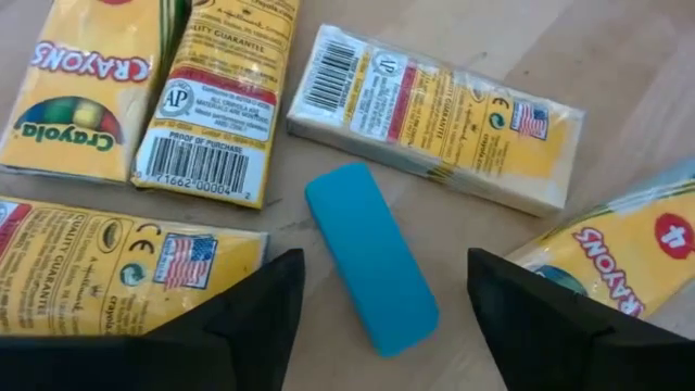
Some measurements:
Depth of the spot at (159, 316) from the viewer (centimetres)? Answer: 8.0 centimetres.
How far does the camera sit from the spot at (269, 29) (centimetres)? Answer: 10.0 centimetres.
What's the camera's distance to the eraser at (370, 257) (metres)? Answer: 0.093 metres.
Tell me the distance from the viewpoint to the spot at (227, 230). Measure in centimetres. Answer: 9.0 centimetres.
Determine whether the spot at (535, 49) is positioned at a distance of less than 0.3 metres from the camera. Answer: Yes.
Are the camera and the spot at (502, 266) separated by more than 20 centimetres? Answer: No.
